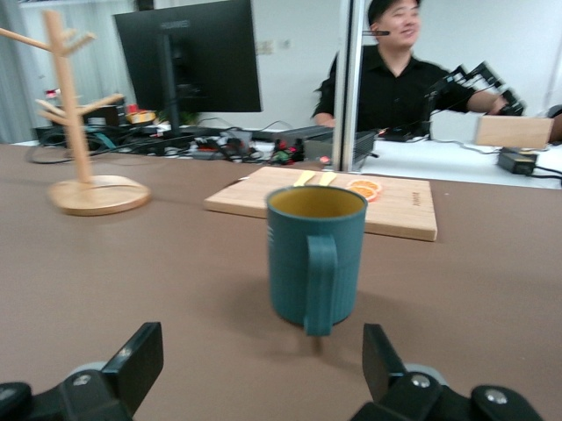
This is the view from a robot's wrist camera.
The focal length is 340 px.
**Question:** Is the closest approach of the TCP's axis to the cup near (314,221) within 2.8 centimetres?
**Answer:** Nope.

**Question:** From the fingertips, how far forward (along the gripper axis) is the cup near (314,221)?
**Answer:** 8.0 centimetres.

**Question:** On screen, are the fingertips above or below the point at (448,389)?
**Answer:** Above.

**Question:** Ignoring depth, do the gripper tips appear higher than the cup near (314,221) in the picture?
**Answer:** Nope.

